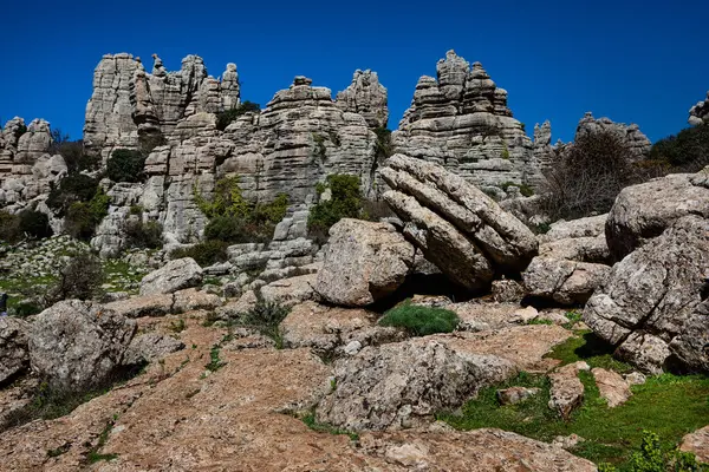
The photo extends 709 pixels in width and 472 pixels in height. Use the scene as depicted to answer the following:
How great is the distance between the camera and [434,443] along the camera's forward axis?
18.4ft

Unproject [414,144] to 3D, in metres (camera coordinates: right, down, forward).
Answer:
(4.69, -7.19, 38.81)

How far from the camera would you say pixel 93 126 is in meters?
48.7

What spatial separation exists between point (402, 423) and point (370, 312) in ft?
25.3

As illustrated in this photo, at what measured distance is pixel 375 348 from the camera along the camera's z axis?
8.23m

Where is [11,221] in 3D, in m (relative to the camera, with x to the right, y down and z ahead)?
(-24.77, -1.07, 35.66)

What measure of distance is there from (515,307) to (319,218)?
20.8m

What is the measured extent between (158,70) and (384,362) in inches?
1983

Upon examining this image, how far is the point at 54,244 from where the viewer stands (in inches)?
1304

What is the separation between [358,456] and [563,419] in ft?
8.59

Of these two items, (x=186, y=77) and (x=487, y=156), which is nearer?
(x=487, y=156)

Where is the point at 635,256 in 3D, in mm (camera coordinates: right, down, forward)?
(4606, 339, 8109)

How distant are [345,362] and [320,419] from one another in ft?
4.52

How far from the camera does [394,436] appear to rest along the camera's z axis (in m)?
5.88

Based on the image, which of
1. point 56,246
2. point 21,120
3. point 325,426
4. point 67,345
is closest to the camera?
point 325,426

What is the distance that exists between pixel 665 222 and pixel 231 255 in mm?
21882

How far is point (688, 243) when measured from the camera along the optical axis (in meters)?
7.65

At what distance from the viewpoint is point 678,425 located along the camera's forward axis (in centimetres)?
551

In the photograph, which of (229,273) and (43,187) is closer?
(229,273)

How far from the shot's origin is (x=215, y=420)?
7133mm

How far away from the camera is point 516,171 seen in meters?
37.7

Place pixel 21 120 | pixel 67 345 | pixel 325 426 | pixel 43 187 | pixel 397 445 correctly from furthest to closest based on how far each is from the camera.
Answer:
pixel 21 120 → pixel 43 187 → pixel 67 345 → pixel 325 426 → pixel 397 445

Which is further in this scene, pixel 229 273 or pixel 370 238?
pixel 229 273
